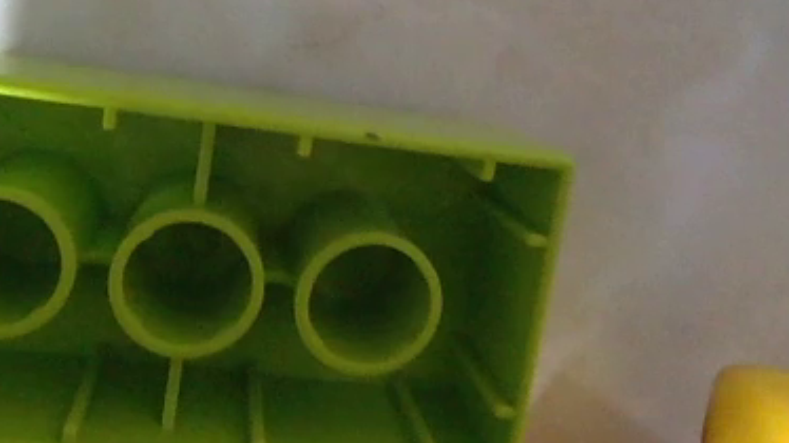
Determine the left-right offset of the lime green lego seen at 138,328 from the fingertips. Best guess: 1.8 centimeters to the left.
